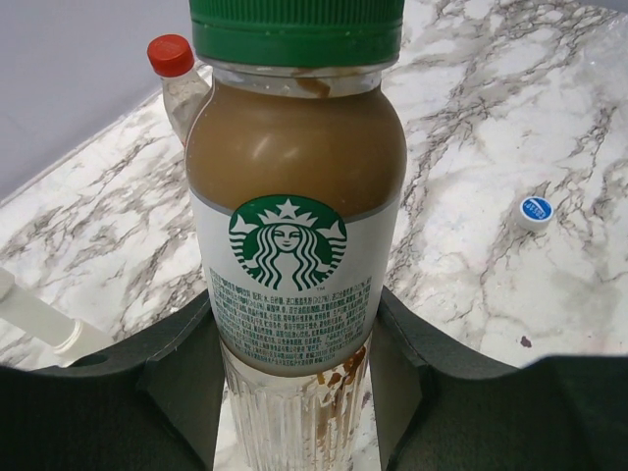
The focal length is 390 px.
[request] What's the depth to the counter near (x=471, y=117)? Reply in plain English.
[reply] Roughly 44 cm from the viewpoint.
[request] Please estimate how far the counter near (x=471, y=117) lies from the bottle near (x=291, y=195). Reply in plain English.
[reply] ~43 cm
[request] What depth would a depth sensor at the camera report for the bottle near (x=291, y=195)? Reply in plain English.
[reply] About 8 cm.
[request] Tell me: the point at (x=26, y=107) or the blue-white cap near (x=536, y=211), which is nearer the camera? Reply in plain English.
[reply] The blue-white cap near (x=536, y=211) is closer.
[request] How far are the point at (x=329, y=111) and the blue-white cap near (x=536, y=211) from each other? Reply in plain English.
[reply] Estimated: 35 cm.
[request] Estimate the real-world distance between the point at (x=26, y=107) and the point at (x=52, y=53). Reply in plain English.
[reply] Best guess: 8 cm.
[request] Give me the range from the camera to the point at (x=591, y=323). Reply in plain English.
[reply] Looks like 31 cm.
